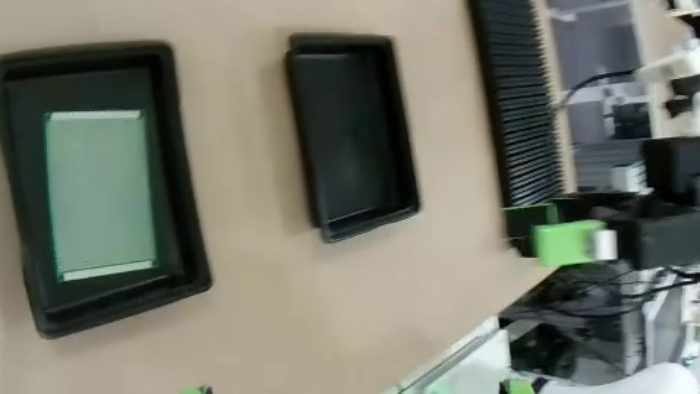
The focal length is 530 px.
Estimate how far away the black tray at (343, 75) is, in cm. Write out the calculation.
Real size: about 18.7 cm
Edge pixels: (336, 36), (368, 228)
Apparent size = sqrt((368 - 336)^2 + (228 - 36)^2) = 195 px
Depth = focal length * real size / apparent size = 530 * 18.7 / 195 = 50.8 cm
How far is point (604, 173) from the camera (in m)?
1.768
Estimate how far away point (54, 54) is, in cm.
29.6
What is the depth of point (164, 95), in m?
0.359
